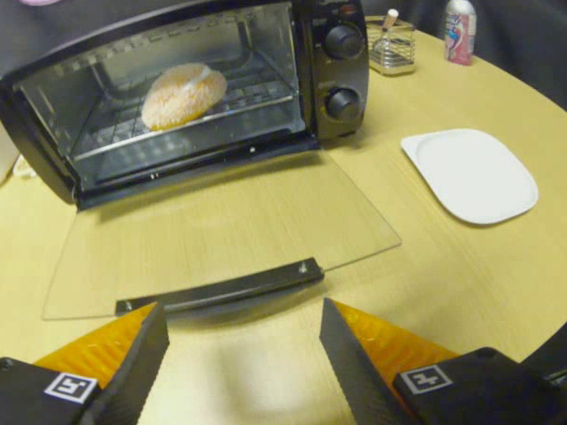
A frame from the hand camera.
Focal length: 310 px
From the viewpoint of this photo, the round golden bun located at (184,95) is 24.4 centimetres away.
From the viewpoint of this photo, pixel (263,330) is 21.3 centimetres away.
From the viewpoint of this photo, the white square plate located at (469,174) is 29.5 centimetres away.
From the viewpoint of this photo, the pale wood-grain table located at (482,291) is 21.9 centimetres away.
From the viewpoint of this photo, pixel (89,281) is 23.3 centimetres away.
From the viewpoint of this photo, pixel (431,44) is 59.0 centimetres away.
